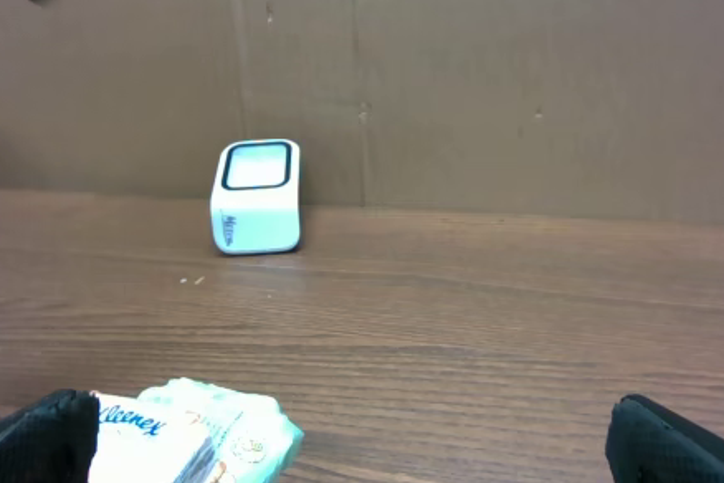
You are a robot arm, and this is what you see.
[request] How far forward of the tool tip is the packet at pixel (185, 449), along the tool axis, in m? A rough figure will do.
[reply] 0.05
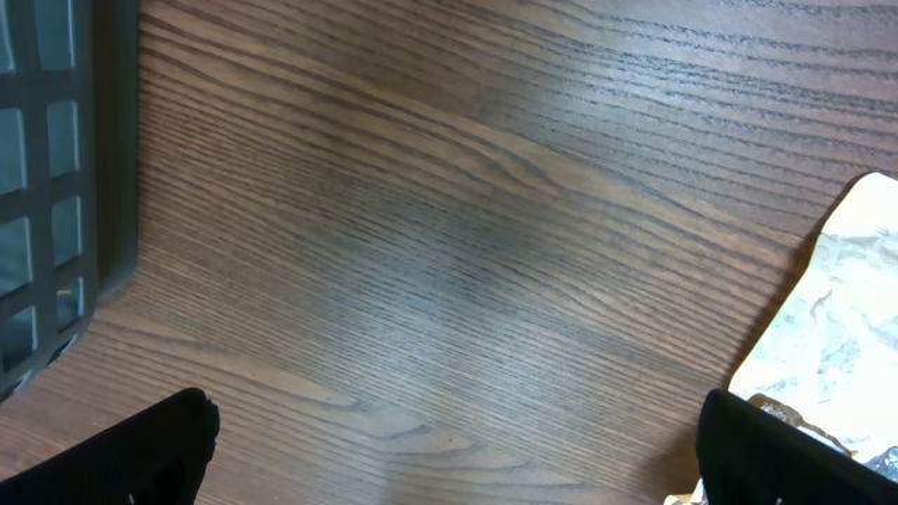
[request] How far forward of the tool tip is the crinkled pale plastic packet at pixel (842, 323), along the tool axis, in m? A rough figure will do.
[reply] 0.08
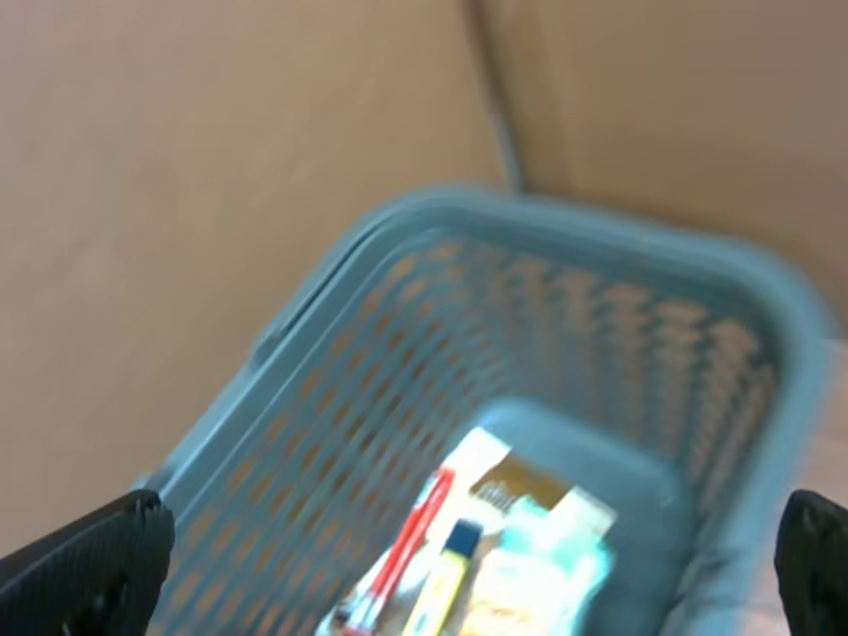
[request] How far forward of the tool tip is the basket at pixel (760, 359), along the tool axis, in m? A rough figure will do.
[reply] 0.20
